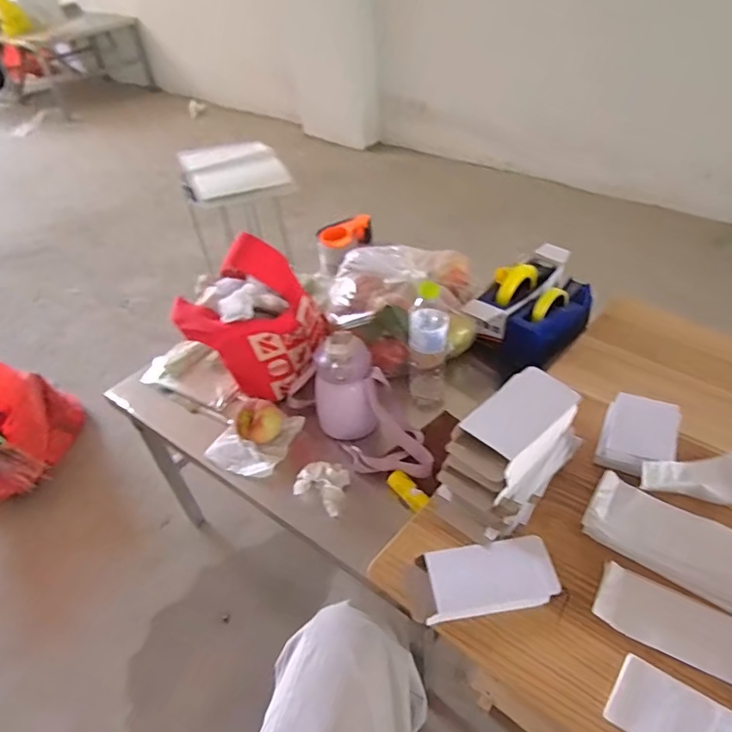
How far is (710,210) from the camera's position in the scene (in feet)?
7.95

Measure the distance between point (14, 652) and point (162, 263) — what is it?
1.64 m

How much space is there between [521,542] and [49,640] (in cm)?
108.9

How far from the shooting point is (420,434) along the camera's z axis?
883 mm

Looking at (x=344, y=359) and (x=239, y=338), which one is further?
(x=239, y=338)

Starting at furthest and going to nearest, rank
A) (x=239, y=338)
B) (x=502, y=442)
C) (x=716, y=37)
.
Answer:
(x=716, y=37) → (x=239, y=338) → (x=502, y=442)

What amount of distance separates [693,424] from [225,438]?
87.5 cm

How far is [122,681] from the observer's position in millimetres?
1068

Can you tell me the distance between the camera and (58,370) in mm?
1954

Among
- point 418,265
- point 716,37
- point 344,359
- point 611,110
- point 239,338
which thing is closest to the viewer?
point 344,359

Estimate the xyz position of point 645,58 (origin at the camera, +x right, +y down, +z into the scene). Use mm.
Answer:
(1150, -1230, 2352)

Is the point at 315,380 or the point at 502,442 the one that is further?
the point at 315,380

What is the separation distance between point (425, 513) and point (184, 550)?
0.83 m

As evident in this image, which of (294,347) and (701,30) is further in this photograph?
(701,30)

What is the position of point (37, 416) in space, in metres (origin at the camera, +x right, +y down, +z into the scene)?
(-0.981, 0.161, 1.612)

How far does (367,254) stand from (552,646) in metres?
0.78

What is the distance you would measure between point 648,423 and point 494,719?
25.03 inches

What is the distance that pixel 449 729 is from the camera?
91.9 centimetres

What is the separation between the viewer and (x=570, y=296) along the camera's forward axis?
1036 mm

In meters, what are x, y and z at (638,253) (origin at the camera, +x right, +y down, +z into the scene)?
(1.231, -0.487, 2.453)

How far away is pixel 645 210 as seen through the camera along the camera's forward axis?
243.9 centimetres

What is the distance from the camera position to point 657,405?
0.77 meters

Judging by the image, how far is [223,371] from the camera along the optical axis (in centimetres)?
109.7
